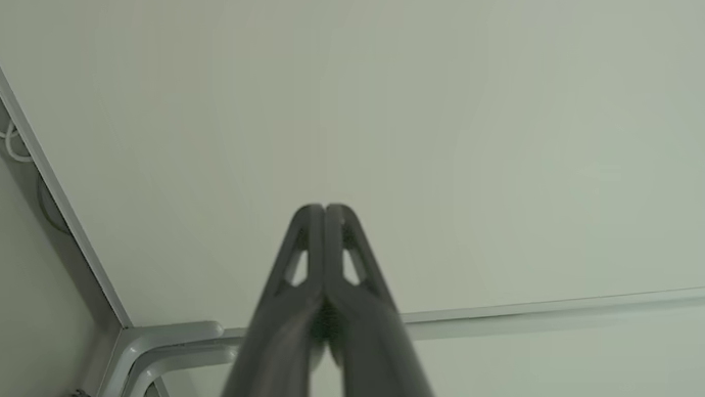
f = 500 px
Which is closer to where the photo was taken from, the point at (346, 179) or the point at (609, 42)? the point at (609, 42)
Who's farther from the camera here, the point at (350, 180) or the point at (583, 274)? the point at (583, 274)
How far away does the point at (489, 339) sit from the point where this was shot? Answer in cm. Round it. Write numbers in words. ninety-five centimetres
